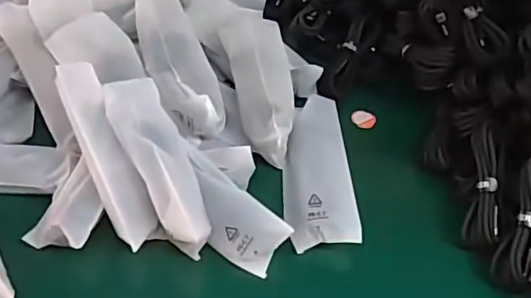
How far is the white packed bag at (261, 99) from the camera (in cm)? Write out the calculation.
Edges: (241, 18), (281, 169)
Actual size ≈ 14.6 cm
Size in the image = sqrt((281 - 241)^2 + (169 - 18)^2) = 156 px
Focal length ≈ 540 px
Distance = focal length * actual size / size in the image = 540 * 14.6 / 156 = 50.5 cm
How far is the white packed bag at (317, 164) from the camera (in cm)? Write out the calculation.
Edges: (311, 94), (343, 243)
Actual size ≈ 13.5 cm
Size in the image = sqrt((343 - 311)^2 + (243 - 94)^2) = 152 px
Distance = focal length * actual size / size in the image = 540 * 13.5 / 152 = 48.0 cm
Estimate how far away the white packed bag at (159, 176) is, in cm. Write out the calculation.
Edges: (108, 83), (199, 259)
Actual size ≈ 15.9 cm
Size in the image = sqrt((199 - 108)^2 + (259 - 83)^2) = 198 px
Distance = focal length * actual size / size in the image = 540 * 15.9 / 198 = 43.4 cm
